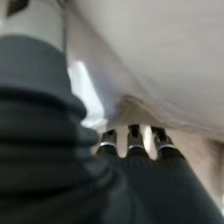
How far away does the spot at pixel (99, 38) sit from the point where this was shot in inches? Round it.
7 in
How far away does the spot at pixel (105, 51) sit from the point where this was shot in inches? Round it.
7 in
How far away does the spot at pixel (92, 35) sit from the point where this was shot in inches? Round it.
7 in
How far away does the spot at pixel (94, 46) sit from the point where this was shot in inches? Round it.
7 in
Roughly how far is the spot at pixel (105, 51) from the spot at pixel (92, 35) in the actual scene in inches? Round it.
1 in
